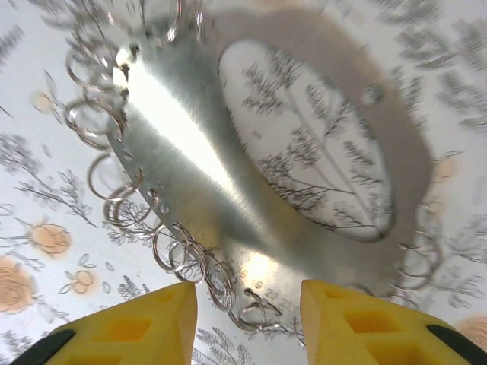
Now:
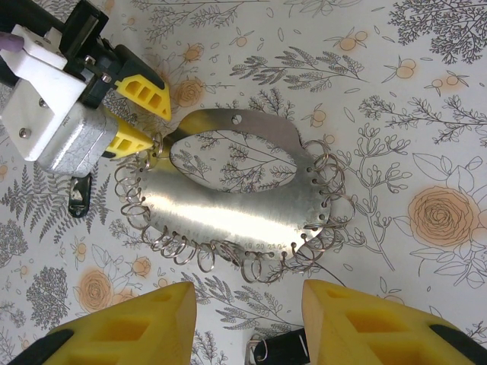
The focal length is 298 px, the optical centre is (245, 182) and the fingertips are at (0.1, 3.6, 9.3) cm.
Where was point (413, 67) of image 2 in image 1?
out of view
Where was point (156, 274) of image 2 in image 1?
[76, 261]
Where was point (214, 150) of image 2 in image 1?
[267, 122]
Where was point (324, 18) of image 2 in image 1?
out of view
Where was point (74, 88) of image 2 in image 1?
out of view
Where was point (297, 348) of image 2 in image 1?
out of view
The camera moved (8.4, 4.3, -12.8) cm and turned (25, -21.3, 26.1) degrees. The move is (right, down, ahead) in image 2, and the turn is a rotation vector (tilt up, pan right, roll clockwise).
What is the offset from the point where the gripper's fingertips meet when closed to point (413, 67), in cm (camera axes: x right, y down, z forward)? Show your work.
In image 1: out of view, so can't triangulate
Depth ≈ 21.0 cm
Right of the camera ≈ 12.0 cm
Down from the camera ≈ -8.2 cm
From the fingertips = (right, down, depth) - fingertips = (12.0, -8.2, 21.0) - (0.1, 3.6, 9.3) = (11.9, -11.8, 11.7) cm
Between the fingers? no
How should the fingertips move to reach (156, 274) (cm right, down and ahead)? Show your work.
In image 1: (76, 261)
Lens distortion: small
Without the rotation = (76, 261) rotated by (-25, 21.3, -26.1) degrees = (263, 465)
Parallax in y = 465 - 274 = 191 px
Pixels from centre = 465 - 182 = 283 px
Depth = (focal length * move down - pixels from centre * move ahead) / parallax = (298 * 4.3 - 283 * (-12.8)) / 191 = (1281.4 - (-3622.4)) / 191 = 4903.8 / 191 = 25.7 cm
Right of the camera = (x - centre x) * depth / focal length = (156 - 245) * 25.7 / 298 = -7.7 cm
Down from the camera = (y - centre y) * depth / focal length = (274 - 182) * 25.7 / 298 = 7.9 cm
From the fingertips = (right, down, depth) - fingertips = (-7.7, 7.9, 25.7) - (0.1, 3.6, 9.3) = (-7.8, 4.3, 16.4) cm
Between the fingers? no
